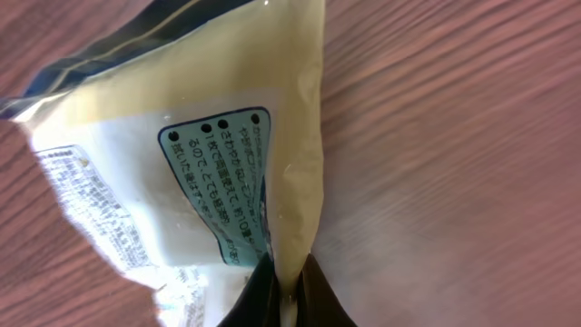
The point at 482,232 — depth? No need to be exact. 211 millimeters.
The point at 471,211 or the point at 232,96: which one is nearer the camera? The point at 232,96.
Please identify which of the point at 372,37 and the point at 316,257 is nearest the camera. The point at 372,37.
